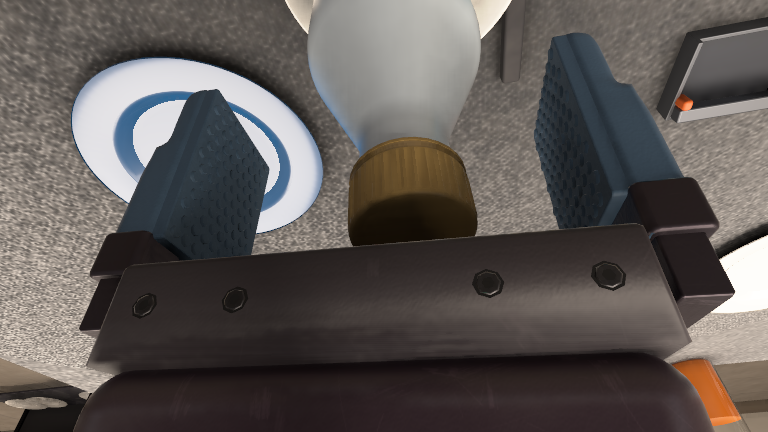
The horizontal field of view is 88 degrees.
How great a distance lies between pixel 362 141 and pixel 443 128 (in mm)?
25

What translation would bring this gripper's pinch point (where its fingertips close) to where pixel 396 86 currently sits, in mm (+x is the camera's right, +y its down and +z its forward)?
(3, -6, -8)

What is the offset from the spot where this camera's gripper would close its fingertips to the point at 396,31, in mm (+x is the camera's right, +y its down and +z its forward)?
(3, -25, -3)

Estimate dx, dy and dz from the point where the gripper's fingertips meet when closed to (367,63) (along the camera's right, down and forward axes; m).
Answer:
(-0.006, -0.015, -0.003)

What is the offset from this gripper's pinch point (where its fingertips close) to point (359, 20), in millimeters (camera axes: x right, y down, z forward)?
(-9, -31, 2)

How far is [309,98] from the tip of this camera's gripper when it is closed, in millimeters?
271

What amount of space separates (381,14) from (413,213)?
0.071 m

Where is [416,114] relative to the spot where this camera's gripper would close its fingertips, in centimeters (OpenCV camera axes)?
(0.9, 0.3, -1.2)

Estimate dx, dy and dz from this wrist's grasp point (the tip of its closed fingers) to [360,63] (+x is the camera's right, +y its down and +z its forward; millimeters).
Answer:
(-8, -15, -2)

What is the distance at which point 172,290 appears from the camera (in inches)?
2.88

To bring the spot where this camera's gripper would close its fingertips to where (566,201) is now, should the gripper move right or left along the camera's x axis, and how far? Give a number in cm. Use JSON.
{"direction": "right", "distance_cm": 4.7}

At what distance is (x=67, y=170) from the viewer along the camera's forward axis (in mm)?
434

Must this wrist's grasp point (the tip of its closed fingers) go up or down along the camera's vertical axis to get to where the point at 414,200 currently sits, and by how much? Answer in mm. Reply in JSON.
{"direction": "down", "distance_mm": 29}

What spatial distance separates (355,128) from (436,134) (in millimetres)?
28

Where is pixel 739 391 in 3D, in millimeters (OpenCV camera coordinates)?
(3713, 1833, 4157)

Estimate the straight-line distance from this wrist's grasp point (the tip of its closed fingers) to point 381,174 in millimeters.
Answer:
38

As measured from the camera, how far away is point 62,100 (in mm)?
368

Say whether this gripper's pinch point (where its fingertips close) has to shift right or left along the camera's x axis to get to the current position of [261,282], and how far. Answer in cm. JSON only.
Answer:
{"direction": "left", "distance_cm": 2.2}

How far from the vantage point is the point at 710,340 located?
0.895 metres

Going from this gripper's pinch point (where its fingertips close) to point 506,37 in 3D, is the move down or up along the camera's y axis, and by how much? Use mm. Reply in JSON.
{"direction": "up", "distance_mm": 113}
